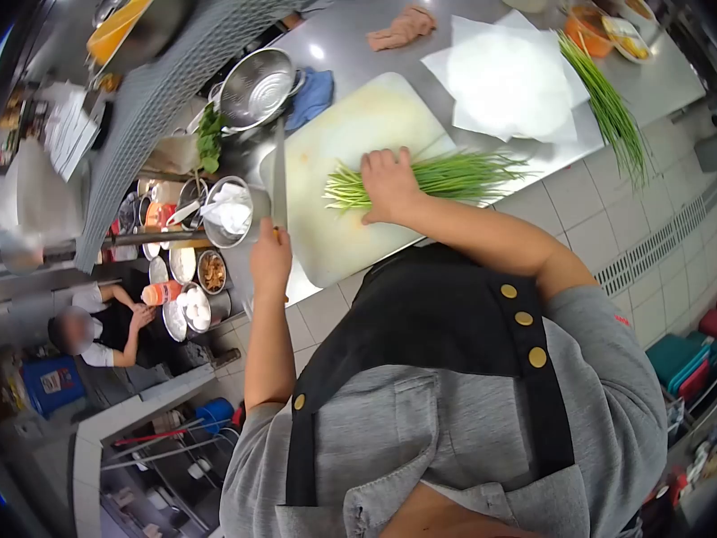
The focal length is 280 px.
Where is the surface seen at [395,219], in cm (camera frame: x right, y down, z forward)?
(5.8, -7.5, 41.8)

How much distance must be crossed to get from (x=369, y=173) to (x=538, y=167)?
1.119 ft

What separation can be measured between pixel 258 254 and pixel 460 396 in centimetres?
38.5

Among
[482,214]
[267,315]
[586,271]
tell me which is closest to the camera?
[586,271]

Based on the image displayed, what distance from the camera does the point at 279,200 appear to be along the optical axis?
1.679ft

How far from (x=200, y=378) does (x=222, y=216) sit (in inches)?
61.53

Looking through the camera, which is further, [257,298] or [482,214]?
[257,298]

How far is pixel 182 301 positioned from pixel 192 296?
59 mm

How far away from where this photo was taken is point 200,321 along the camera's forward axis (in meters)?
0.712

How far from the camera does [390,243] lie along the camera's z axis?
523 millimetres

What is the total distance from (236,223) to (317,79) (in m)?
0.385

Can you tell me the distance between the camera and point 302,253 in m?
0.582

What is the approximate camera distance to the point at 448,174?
1.460 ft

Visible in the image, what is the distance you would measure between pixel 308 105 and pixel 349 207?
266mm

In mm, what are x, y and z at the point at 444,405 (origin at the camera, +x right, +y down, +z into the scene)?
(62, 99, 176)

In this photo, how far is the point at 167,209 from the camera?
605 mm

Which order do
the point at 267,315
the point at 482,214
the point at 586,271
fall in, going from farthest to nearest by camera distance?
the point at 267,315 > the point at 482,214 > the point at 586,271

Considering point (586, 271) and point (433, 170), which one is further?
point (433, 170)

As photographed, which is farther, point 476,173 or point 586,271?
point 476,173

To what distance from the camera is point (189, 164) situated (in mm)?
583

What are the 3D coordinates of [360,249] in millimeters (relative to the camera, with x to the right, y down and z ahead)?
(5, -38, 532)

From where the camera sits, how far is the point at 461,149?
45.0cm

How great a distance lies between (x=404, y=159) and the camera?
1.398 feet
